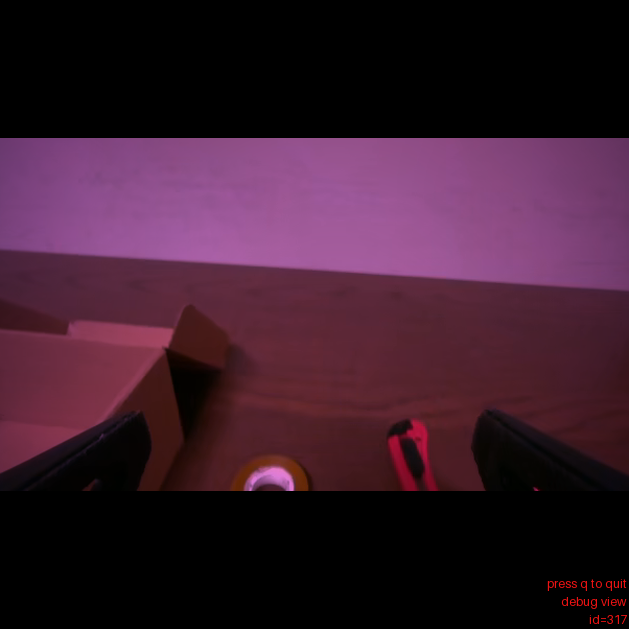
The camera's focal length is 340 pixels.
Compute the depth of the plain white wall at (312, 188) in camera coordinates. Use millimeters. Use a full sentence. The plain white wall at (312, 188) has a depth from the camera of 548 millimeters.
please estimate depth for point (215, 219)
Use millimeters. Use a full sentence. The range from the camera to point (215, 219) is 586 millimeters.
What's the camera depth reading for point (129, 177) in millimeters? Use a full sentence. In camera coordinates, point (129, 177) has a depth of 559 millimeters.
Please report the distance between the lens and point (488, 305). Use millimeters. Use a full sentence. The depth of point (488, 305) is 532 millimeters.
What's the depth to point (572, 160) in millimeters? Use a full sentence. Measured from the camera, point (572, 160) is 502 millimeters away.
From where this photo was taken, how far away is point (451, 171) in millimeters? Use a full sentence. The estimated depth of point (451, 171) from the camera is 521 millimeters.
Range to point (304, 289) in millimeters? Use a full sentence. The distance from the camera to point (304, 289) is 550 millimeters.
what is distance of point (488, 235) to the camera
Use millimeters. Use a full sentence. In this image, the depth of point (488, 235) is roughly 566 millimeters.
